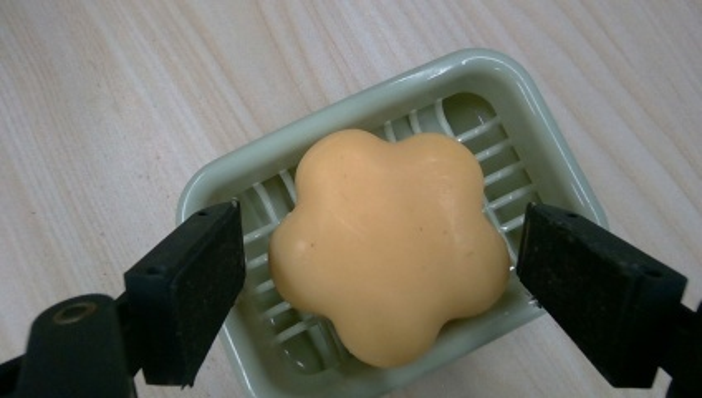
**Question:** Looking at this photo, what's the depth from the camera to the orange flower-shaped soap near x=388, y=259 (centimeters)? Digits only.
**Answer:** 8.6

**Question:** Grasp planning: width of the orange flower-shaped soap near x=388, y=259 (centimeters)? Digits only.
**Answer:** 5.8

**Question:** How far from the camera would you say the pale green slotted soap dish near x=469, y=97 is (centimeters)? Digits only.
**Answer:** 12.6

